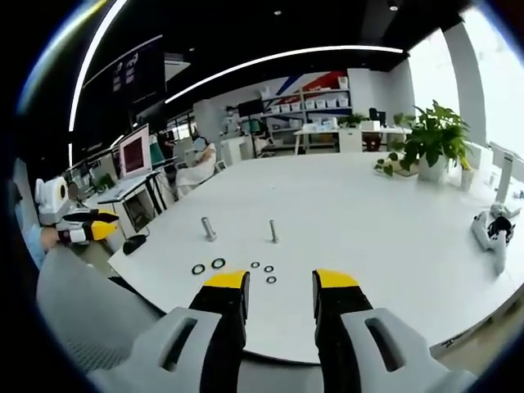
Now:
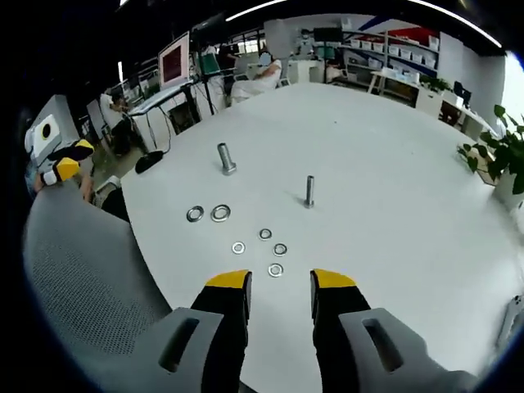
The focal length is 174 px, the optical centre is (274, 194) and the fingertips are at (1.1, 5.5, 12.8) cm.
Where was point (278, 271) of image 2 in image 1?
[273, 281]
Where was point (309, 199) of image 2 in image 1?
[275, 237]
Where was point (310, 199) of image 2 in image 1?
[275, 237]
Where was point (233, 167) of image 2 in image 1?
[214, 235]
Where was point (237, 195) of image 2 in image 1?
[225, 250]
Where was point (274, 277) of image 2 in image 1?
[272, 284]
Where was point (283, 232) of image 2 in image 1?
[267, 260]
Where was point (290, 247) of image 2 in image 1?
[275, 266]
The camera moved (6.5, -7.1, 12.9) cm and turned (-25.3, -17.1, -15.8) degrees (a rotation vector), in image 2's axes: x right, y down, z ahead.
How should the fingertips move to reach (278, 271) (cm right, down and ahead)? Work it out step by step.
In image 1: (273, 281)
Lens distortion: small
Without the rotation = (273, 281) rotated by (25.3, 17.1, 15.8) degrees = (312, 203)
Disparity in y = 203 - 271 = -68 px
Pixels from centre = 203 - 194 = 9 px
Depth = (focal length * move down - pixels from centre * move ahead) / disparity = (174 * (-7.1) - 9 * 12.9) / (-68) = (-1235.4 - 116.1) / (-68) = -1351.5 / (-68) = 19.9 cm
Right of the camera ≈ 0.5 cm
Down from the camera ≈ 9.5 cm
From the fingertips = (right, down, depth) - fingertips = (0.5, 9.5, 19.9) - (1.1, 5.5, 12.8) = (-0.6, 4.0, 7.1) cm
Between the fingers? no
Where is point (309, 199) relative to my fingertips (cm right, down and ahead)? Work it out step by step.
In image 1: (275, 237)
Lens distortion: small
Without the rotation = (275, 237) rotated by (25.3, 17.1, 15.8) degrees = (327, 166)
Disparity in y = 166 - 199 = -33 px
Pixels from centre = 166 - 194 = -28 px
Depth = (focal length * move down - pixels from centre * move ahead) / disparity = (174 * (-7.1) - (-28) * 12.9) / (-33) = (-1235.4 - (-361.2)) / (-33) = -874.2 / (-33) = 26.5 cm
Right of the camera ≈ 5.5 cm
Down from the camera ≈ 0.7 cm
From the fingertips = (right, down, depth) - fingertips = (5.5, 0.7, 26.5) - (1.1, 5.5, 12.8) = (4.4, -4.8, 13.7) cm
Between the fingers? no
